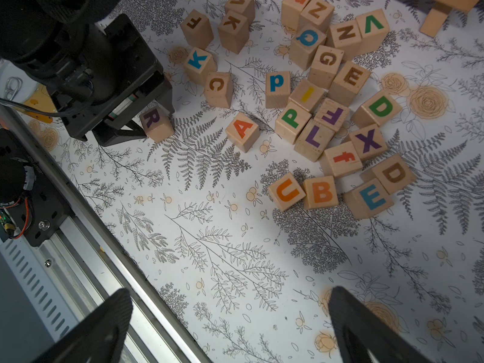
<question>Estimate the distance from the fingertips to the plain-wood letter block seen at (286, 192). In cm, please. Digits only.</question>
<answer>14.4</answer>
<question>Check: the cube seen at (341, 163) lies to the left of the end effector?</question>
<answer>No</answer>
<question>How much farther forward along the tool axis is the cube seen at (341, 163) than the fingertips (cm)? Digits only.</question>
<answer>13.8</answer>
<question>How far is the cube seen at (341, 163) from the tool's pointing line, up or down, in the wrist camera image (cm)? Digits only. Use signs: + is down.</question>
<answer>-1.0</answer>
